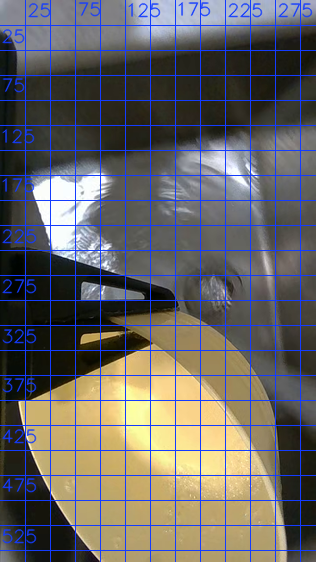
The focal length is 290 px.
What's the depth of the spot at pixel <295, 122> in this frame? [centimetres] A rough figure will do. Estimated at 35 centimetres.
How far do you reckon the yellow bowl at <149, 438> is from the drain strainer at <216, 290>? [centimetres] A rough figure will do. ~36 centimetres
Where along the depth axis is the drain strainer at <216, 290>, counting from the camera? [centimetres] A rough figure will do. I'd say 50 centimetres.
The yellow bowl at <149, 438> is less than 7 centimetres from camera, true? no
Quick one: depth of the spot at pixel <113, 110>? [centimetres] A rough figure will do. About 27 centimetres.
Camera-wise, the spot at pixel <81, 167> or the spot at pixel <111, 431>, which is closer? The spot at pixel <111, 431> is nearer.
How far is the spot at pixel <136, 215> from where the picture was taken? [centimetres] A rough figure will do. Roughly 45 centimetres.
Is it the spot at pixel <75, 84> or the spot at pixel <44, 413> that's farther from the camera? The spot at pixel <75, 84> sits farther back.
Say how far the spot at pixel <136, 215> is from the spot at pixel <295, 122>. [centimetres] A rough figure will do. About 24 centimetres.
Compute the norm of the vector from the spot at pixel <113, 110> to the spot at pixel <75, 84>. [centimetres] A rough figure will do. Around 6 centimetres.
